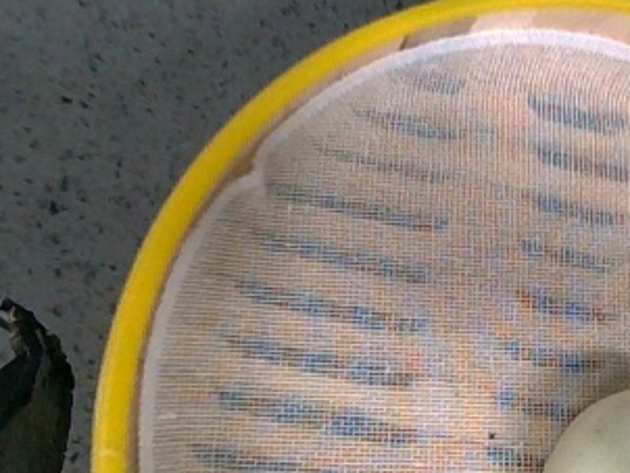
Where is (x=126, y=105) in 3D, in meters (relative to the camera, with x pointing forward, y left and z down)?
(0.242, 0.055, -0.038)

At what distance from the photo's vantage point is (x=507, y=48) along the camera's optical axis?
0.693 ft

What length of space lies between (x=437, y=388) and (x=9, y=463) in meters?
0.14

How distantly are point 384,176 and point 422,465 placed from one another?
73 mm

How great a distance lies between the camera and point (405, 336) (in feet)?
0.69

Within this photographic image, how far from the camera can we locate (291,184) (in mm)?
209

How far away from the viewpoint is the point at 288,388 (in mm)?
205

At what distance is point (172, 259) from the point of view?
17.8 cm

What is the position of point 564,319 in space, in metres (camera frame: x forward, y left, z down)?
(0.217, -0.065, 0.022)

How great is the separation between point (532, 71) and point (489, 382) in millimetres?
83

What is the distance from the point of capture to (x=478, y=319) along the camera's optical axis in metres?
0.21

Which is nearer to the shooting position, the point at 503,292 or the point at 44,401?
the point at 44,401

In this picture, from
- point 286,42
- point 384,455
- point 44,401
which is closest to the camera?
point 44,401

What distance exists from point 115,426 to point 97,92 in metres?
0.11

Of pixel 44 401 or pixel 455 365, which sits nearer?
pixel 44 401

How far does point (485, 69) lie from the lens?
0.22m

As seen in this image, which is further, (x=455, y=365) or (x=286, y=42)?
(x=286, y=42)

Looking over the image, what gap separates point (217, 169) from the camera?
18.2 cm

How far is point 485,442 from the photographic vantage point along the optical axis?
20.8 cm

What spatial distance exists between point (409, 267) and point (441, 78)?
0.164 feet

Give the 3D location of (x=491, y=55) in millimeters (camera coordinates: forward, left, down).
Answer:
(213, -46, -47)

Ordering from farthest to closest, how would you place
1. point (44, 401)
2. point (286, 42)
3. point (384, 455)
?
point (286, 42) > point (384, 455) > point (44, 401)

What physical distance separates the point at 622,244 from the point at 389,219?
6.5 centimetres
